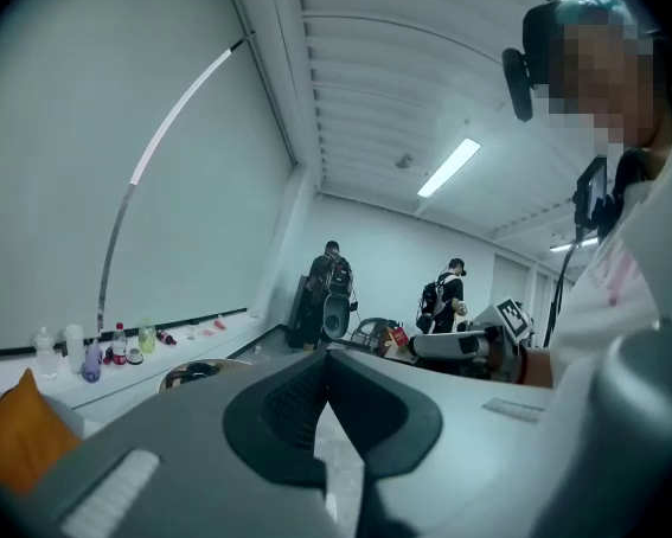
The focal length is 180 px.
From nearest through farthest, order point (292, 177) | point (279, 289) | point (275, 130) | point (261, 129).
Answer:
point (261, 129), point (275, 130), point (292, 177), point (279, 289)

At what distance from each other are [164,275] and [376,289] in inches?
119.57

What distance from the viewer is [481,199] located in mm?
2417

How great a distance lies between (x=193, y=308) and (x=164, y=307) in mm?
282

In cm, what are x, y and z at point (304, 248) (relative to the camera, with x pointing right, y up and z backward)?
(-59.6, 39.0, -327.8)

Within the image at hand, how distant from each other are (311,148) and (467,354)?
2671 mm

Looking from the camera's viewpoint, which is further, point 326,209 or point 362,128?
point 326,209

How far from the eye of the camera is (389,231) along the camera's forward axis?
10.969ft

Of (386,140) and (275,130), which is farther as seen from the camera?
(386,140)

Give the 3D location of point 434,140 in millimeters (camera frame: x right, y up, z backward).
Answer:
(1177, 1505, -1696)

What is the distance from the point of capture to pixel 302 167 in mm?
2365

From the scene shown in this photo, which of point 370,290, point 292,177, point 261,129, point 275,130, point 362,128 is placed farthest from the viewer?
point 370,290

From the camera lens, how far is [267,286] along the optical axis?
220.8 centimetres

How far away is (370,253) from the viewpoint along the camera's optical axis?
10.827ft

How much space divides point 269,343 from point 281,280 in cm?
94.3

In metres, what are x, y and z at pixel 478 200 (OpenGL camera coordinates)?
(2.419, 1.141, -2.492)

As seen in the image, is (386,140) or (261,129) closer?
(261,129)

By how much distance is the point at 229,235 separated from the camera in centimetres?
134.7

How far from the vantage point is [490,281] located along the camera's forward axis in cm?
333.2

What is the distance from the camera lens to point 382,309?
3223 mm

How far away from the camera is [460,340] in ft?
0.601

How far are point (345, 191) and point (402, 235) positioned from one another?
139.1cm

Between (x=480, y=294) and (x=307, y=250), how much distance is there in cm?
377.3
